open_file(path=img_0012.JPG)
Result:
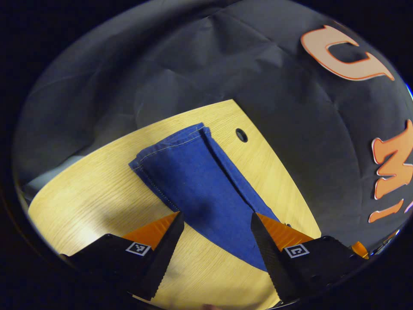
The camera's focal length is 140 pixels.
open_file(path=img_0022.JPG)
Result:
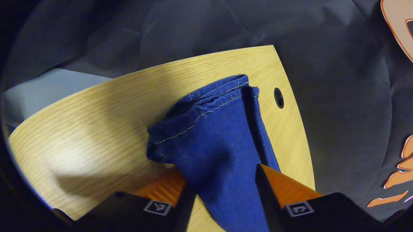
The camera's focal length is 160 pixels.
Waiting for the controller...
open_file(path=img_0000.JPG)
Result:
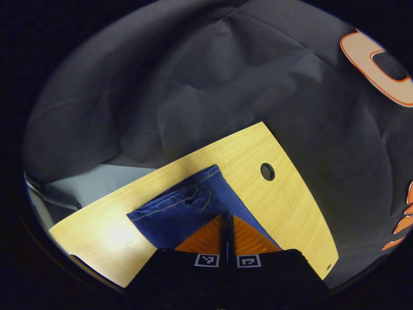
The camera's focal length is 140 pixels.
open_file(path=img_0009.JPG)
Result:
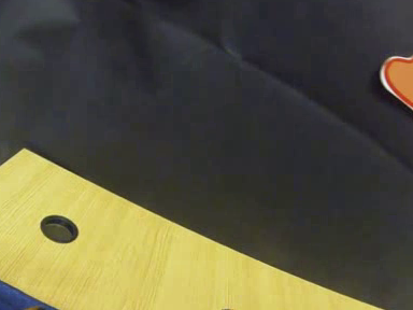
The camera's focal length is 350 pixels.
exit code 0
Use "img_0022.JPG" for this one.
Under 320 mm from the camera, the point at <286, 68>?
No.
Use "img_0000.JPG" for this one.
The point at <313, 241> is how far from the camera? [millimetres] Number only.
312
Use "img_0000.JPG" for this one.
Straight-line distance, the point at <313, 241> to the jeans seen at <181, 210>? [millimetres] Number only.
544
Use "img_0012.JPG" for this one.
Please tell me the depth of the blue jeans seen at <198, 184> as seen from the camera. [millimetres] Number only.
266
